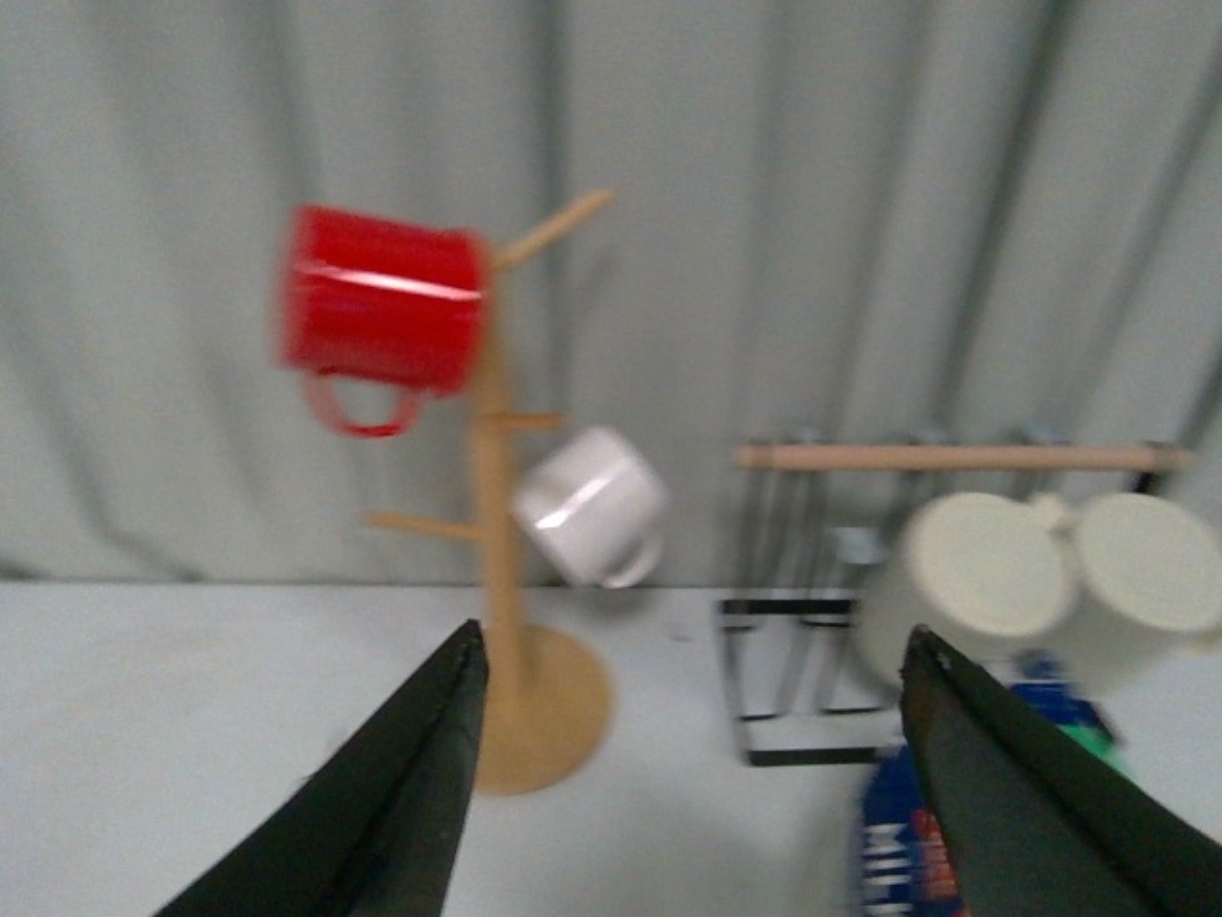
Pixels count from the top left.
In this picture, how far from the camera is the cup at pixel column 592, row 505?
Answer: 0.397 m.
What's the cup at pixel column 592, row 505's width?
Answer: 0.071 m.
